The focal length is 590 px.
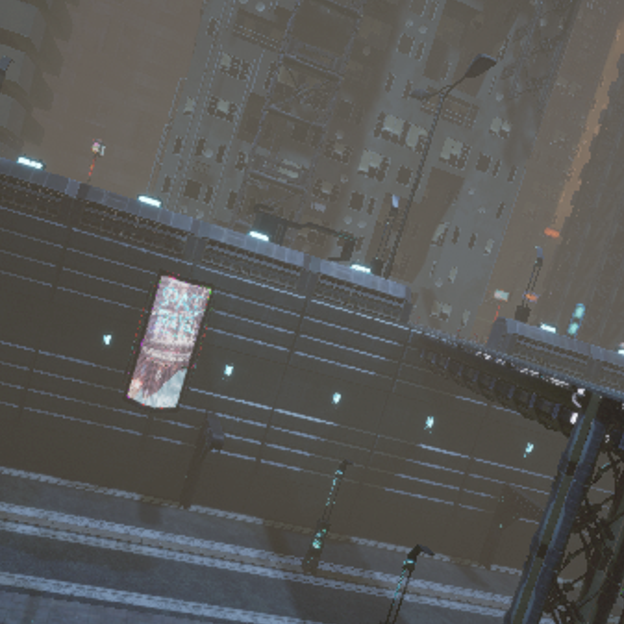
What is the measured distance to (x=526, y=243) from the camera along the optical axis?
78.8m

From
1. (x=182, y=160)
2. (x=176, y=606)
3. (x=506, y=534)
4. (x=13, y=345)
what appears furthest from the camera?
(x=182, y=160)

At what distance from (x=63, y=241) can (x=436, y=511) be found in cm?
2463

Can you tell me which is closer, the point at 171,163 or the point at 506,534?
the point at 506,534

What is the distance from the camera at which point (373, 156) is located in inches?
1783

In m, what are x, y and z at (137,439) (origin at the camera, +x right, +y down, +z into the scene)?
(-8.74, 6.38, 28.98)

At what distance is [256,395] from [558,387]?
14.8 metres

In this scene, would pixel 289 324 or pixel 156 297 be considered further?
pixel 289 324

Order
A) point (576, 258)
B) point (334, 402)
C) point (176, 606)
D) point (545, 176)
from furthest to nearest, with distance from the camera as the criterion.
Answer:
point (545, 176), point (576, 258), point (334, 402), point (176, 606)

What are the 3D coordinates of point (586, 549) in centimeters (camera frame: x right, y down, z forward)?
(901, 785, 2008)

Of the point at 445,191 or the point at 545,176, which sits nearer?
the point at 445,191

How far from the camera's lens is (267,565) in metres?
26.4

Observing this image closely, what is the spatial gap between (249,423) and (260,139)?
76.1ft

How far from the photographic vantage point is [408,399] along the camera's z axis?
108ft

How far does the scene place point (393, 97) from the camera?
4502 centimetres

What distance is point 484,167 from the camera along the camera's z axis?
47816mm

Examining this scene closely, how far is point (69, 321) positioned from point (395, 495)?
19.7 metres

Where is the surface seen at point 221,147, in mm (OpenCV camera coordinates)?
(-6597, -11779, 42260)

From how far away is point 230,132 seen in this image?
42159 mm

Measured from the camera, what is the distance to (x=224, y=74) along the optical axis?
1637 inches

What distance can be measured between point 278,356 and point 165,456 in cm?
768

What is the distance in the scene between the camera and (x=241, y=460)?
100 feet

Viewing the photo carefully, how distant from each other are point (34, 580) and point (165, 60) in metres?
64.1
